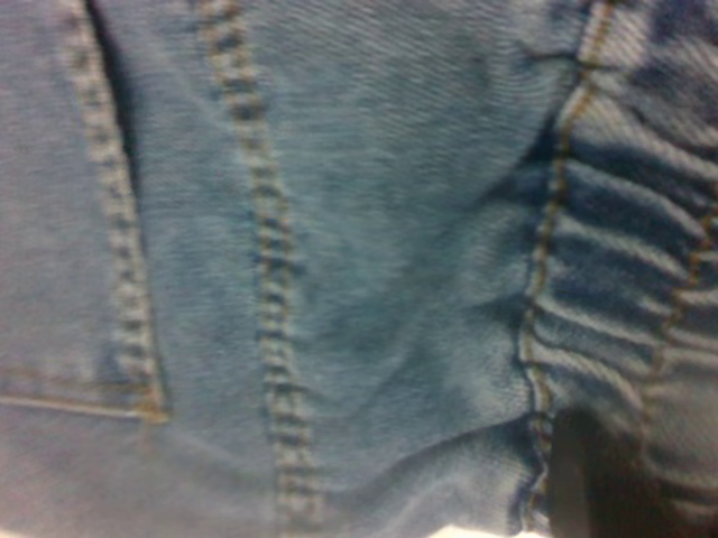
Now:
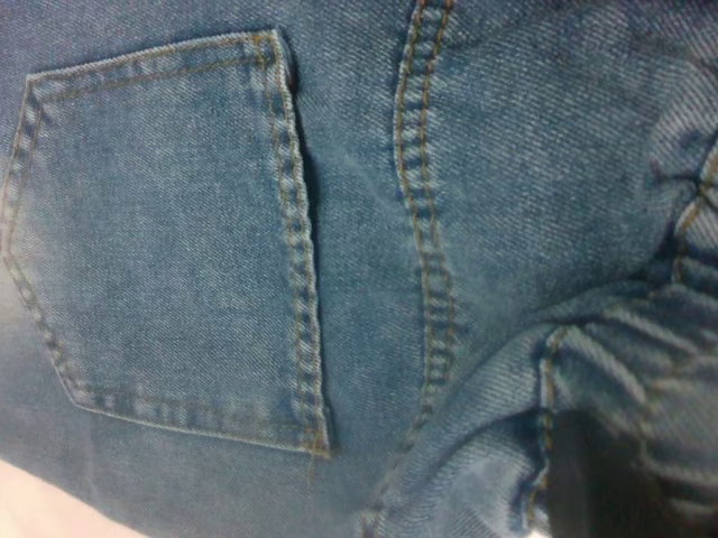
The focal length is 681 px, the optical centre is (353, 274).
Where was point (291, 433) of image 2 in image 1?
[119, 395]
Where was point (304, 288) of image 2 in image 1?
[120, 215]
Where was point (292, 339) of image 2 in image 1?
[112, 280]
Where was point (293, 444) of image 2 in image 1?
[123, 408]
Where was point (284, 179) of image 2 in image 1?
[84, 78]
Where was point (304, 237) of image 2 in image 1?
[113, 150]
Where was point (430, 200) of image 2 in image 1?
[255, 91]
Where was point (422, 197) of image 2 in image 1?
[245, 89]
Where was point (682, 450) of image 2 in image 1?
on the gripper
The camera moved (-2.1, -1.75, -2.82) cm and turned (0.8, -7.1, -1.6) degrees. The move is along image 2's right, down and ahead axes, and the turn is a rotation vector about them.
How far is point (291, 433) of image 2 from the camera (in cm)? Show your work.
Match in image 1: (119, 395)
Lens distortion: small
With the camera's turn undone = (119, 395) rotated by (-0.8, 7.1, 1.6) degrees = (206, 395)
Shift in x = 206 - 291 = -85 px
Pixels from centre = 206 - 353 = -147 px
Depth = (focal length · move right - pixels from centre · move ahead) / shift = (681 · (-2.1) - (-147) · (-2.82)) / (-85) = (-1430.1 - 414.54) / (-85) = -1844.64 / (-85) = 21.7 cm
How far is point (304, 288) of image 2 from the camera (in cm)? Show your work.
Match in image 1: (120, 215)
Lens distortion: small
With the camera's turn undone = (120, 215) rotated by (-0.8, 7.1, 1.6) degrees = (213, 221)
Shift in x = 213 - 304 = -91 px
Pixels from centre = 213 - 353 = -140 px
Depth = (focal length · move right - pixels from centre · move ahead) / shift = (681 · (-2.1) - (-140) · (-2.82)) / (-91) = (-1430.1 - 394.8) / (-91) = -1824.9 / (-91) = 20.1 cm
